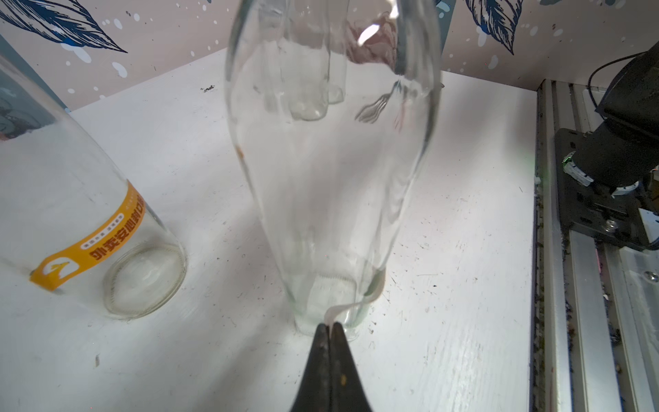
Question: Q: distance between pixel (146,15) and pixel (163,370) (inches)? Format: JSON
Answer: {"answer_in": 24.5}

Question: Compare the depth of pixel (459,245) and pixel (544,156). Which is farther? Format: JSON
Answer: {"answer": "pixel (544,156)"}

Question: Does pixel (123,245) appear closer to the camera than pixel (588,148) in this picture? Format: JSON
Answer: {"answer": true}

Question: Which of the two, pixel (163,370) or pixel (146,15), is further from the camera? Format: JSON
Answer: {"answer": "pixel (146,15)"}

Question: Looking at this photo, what's the depth of pixel (506,183) (inches)? Format: JSON
Answer: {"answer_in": 11.9}

Question: How far apart, point to point, are pixel (544,156) and pixel (123,245) (inches)? Format: JSON
Answer: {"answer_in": 19.5}

